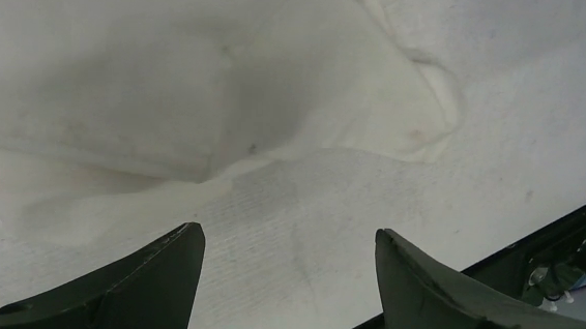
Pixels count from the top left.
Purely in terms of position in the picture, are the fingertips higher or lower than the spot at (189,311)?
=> Higher.
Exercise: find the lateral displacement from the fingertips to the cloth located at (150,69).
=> Left: 55 millimeters.
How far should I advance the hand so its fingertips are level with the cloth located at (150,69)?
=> 56 millimeters.
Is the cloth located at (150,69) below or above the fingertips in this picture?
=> Above.
